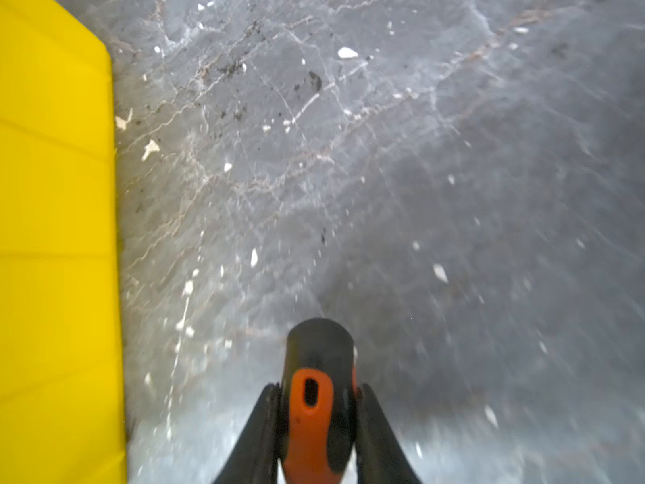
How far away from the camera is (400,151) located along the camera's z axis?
0.401ft

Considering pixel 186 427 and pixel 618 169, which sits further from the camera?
pixel 186 427

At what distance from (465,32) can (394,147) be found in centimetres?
5.6

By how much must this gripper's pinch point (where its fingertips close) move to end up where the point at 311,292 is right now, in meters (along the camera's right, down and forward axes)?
(-0.003, -0.028, 0.030)

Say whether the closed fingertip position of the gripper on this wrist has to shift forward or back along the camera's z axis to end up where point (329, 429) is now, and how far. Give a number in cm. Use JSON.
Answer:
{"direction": "back", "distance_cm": 2.4}

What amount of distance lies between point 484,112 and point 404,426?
0.427 ft

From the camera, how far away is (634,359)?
0.104m

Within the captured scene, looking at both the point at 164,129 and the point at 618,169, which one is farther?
the point at 164,129

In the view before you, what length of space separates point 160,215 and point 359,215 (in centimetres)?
10.1

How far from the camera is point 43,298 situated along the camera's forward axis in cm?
10.6

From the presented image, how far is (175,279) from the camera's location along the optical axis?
13.6 cm

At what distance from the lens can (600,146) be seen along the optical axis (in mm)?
110

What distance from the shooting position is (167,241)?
0.138 m

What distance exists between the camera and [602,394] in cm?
10.5

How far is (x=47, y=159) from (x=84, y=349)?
0.254 ft

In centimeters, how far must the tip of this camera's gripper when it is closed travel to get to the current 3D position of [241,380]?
5.0

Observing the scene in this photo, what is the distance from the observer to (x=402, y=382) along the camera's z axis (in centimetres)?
11.7

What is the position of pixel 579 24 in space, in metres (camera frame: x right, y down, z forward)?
(0.106, -0.084, 0.113)

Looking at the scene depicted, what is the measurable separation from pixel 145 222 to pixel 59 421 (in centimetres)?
8.4

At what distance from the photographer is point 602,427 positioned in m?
0.104

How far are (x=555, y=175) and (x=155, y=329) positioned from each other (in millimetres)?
193

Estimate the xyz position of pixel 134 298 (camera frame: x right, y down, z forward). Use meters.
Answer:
(-0.096, 0.027, 0.139)

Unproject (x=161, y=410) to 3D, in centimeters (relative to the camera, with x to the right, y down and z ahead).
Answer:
(-7.9, 7.7, 13.2)

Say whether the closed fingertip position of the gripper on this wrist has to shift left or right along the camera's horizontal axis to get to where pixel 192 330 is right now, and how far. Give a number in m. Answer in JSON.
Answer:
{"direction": "left", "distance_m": 0.062}
